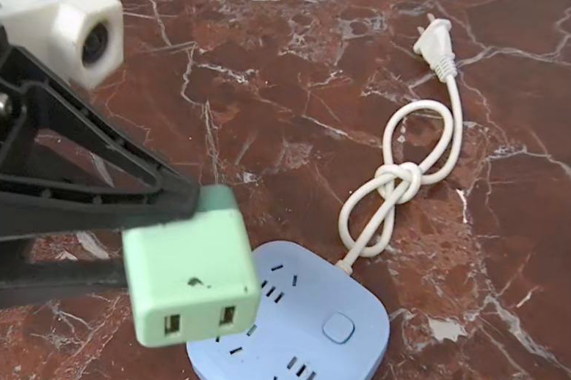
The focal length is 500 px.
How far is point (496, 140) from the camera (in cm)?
37.0
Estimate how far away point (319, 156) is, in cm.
38.6
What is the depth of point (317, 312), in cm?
28.5
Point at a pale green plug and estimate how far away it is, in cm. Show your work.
Pixel: (194, 284)
Endpoints: (127, 277), (251, 254)
Apparent size = √((251 - 127)² + (277 - 254)²) = 126 px
Actual size ≈ 4.0 cm
Distance = focal length × actual size / apparent size = 500 × 4.0 / 126 = 15.9 cm
